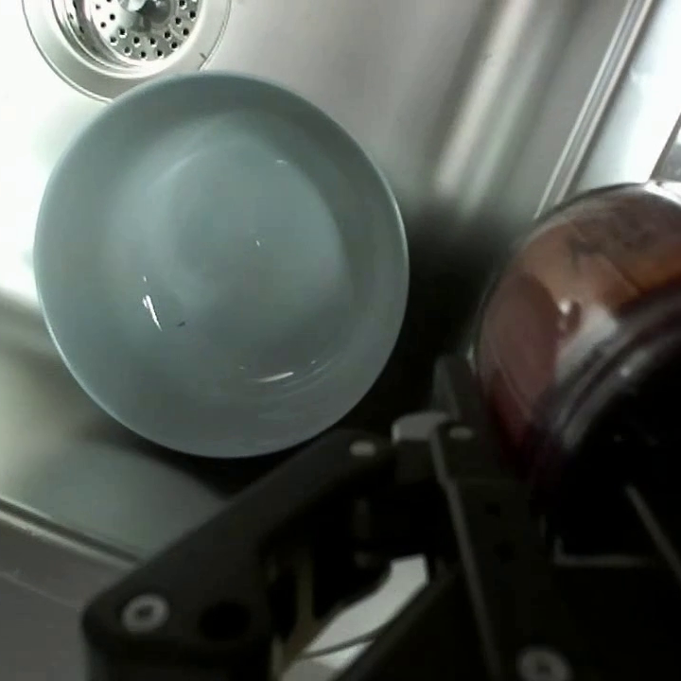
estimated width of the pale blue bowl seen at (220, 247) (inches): 7.7
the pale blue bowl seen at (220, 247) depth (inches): 14.9
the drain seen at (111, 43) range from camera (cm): 37.6
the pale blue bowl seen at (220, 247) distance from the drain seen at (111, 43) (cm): 12.4
